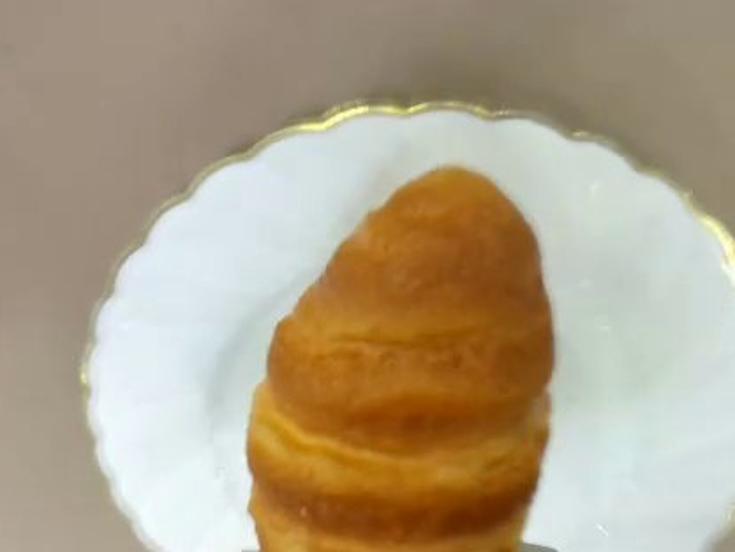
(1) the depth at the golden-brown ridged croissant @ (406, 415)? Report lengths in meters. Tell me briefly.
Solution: The range from the camera to the golden-brown ridged croissant @ (406, 415) is 0.091 m.
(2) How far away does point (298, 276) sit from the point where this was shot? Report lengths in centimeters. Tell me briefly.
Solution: Point (298, 276) sits 16.9 cm from the camera.
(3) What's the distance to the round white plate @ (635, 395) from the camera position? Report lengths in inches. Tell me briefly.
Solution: Looking through the camera, the round white plate @ (635, 395) is about 7.0 in away.
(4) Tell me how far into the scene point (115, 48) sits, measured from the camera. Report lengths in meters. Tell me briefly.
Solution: The range from the camera to point (115, 48) is 0.153 m.
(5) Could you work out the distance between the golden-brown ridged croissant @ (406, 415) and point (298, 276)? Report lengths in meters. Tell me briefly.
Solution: The golden-brown ridged croissant @ (406, 415) and point (298, 276) sit about 0.084 m from each other.
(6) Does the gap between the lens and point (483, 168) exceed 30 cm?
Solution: No
